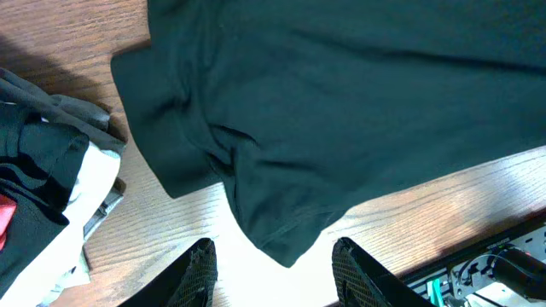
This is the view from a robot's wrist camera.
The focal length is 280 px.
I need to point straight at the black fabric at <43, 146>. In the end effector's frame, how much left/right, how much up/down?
20.4 cm to the left, 2.8 cm down.
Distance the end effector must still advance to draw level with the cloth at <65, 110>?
Approx. 21.0 cm.
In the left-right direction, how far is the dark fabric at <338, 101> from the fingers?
7.7 cm to the right.
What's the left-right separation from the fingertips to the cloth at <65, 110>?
22.3 cm to the left.
